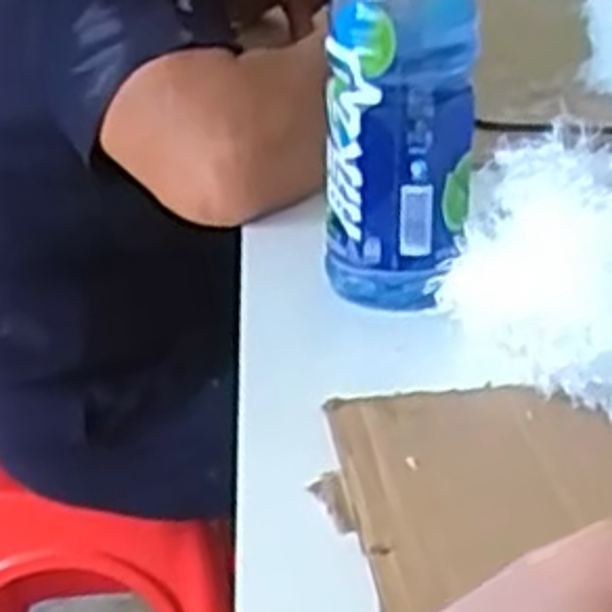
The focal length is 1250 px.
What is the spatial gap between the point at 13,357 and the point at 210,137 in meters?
0.333

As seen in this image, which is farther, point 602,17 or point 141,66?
point 602,17

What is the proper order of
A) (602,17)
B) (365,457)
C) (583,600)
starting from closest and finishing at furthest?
(583,600)
(365,457)
(602,17)

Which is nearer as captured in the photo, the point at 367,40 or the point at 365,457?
the point at 365,457

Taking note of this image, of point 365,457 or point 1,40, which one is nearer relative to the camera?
point 365,457

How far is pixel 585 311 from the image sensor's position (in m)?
0.528

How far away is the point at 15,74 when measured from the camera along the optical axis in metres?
0.904

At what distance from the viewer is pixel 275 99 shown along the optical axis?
755 millimetres

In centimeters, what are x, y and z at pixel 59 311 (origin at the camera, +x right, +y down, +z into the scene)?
(-18.9, 0.4, 96.4)

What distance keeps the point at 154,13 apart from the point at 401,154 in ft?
0.933

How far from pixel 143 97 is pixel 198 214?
81mm

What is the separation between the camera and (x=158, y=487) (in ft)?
3.287

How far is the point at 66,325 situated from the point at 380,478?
0.539m

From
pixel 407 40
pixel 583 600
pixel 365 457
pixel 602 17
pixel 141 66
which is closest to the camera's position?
pixel 583 600

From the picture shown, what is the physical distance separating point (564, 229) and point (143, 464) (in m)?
0.555

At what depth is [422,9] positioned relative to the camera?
0.598 m

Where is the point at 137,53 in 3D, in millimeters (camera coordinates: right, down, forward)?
(-106, -159, 803)

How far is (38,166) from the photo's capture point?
0.899m

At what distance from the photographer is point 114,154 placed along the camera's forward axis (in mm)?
829

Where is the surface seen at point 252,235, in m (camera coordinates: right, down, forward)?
(-0.032, -0.042, 0.759)

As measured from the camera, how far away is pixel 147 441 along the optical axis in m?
0.999

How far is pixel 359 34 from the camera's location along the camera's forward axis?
598 mm

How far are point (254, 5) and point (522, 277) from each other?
733 millimetres
